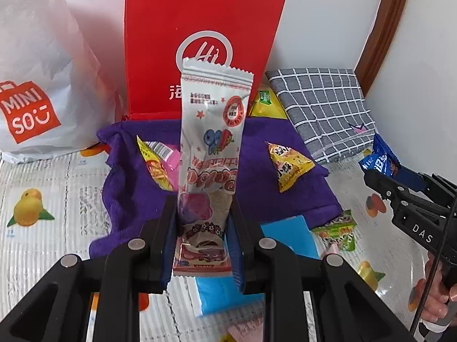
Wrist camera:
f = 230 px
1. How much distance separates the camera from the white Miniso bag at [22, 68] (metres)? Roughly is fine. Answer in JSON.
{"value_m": 0.19}
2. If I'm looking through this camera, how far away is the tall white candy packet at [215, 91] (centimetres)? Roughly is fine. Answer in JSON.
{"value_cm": 8}
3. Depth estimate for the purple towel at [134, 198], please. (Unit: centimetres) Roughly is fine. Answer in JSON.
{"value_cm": 30}
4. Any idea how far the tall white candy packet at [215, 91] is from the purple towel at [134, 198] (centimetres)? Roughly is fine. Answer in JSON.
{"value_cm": 25}
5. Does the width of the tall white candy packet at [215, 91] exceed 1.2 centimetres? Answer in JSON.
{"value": true}
